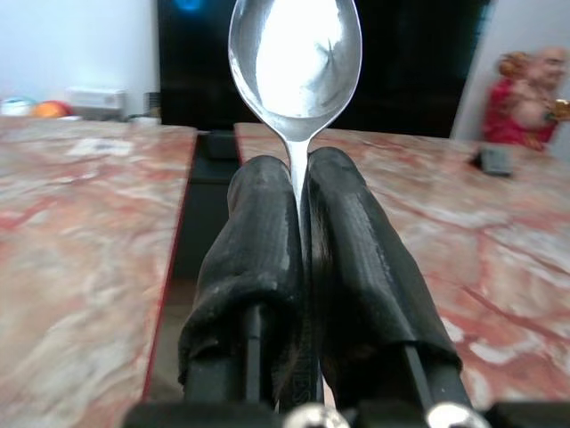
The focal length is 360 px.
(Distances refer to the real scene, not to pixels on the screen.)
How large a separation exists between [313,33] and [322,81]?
0.01m

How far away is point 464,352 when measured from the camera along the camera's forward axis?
0.953 ft

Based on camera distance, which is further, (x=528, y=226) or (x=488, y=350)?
(x=528, y=226)

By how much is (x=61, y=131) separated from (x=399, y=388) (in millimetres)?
877

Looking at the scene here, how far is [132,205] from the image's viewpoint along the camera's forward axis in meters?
0.48

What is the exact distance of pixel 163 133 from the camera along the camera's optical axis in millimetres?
825

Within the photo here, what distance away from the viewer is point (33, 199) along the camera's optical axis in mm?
465

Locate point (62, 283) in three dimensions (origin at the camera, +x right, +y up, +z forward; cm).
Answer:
(-20.1, -6.5, 32.5)

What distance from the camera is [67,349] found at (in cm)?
26.1

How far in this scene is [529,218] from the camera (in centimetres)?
55.7

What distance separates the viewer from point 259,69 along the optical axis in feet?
0.37

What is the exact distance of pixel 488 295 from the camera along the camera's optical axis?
36.5 centimetres

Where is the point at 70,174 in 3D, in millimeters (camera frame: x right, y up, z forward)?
(-330, 58, 552)

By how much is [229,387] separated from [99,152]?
2.282 feet

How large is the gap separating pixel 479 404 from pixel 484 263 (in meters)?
0.21

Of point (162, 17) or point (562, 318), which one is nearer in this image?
point (562, 318)

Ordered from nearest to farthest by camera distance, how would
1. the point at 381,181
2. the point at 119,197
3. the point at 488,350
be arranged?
the point at 488,350, the point at 119,197, the point at 381,181

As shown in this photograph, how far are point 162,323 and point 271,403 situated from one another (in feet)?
0.83

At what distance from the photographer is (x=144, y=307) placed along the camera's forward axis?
307mm

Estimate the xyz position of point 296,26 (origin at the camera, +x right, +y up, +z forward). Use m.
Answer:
(0.004, 0.059, 0.113)

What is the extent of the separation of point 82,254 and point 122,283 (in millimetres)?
71

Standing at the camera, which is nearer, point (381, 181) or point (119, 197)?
point (119, 197)

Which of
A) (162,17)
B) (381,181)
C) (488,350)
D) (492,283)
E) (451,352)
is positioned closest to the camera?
(451,352)
